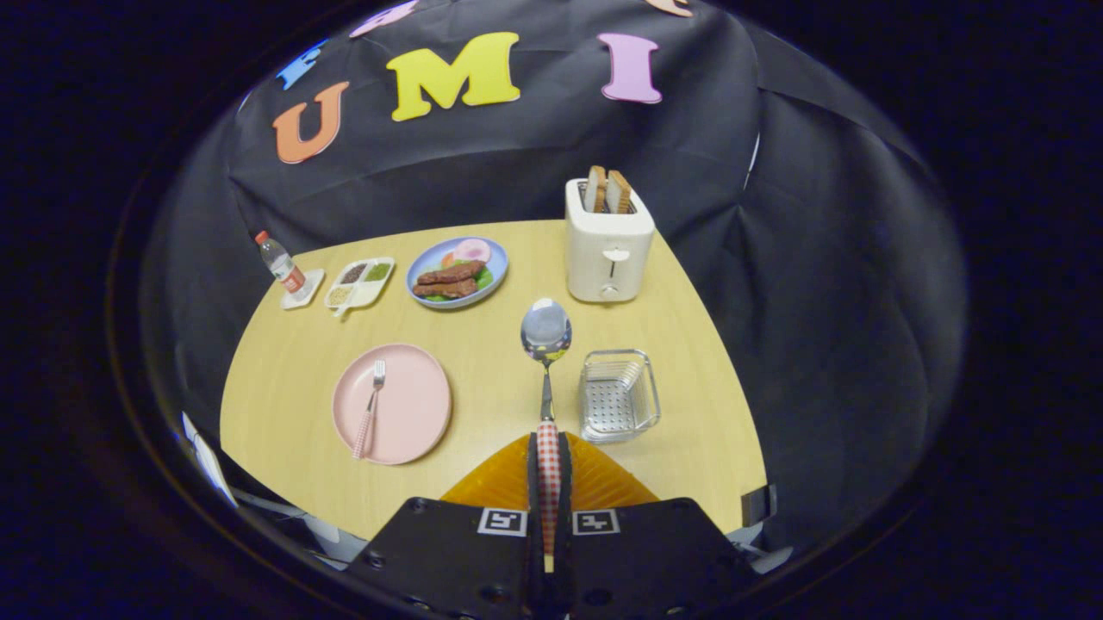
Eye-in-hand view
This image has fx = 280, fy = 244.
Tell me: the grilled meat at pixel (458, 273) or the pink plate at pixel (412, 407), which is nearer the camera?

The pink plate

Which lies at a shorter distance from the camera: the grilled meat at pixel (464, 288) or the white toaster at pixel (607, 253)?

The white toaster

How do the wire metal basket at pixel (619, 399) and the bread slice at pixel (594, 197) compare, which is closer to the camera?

The wire metal basket

